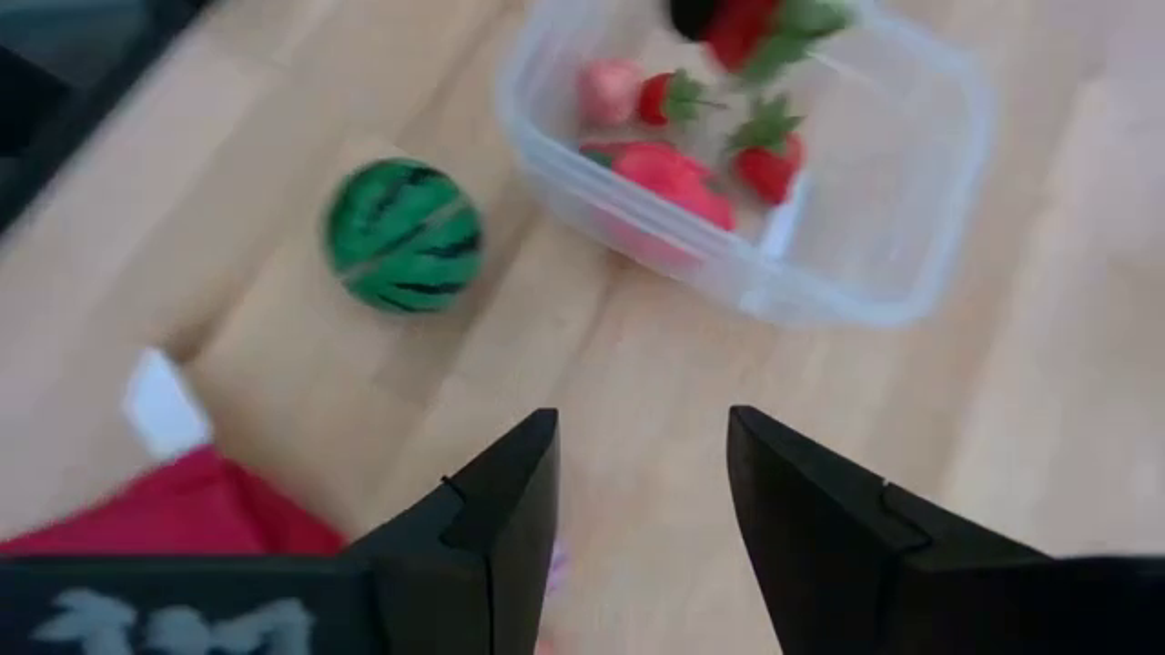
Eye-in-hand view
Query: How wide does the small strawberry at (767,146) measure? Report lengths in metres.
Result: About 0.035 metres, judging by the image.
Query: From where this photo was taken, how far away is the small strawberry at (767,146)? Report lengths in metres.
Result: The depth is 0.267 metres.
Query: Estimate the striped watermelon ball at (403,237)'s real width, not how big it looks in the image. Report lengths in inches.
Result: Best guess: 2.2 inches.
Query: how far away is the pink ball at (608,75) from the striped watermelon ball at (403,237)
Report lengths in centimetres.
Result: The distance is about 12.4 centimetres.
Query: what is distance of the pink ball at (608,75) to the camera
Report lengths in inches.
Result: It's 10.4 inches away.
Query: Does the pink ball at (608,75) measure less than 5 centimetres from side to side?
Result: Yes
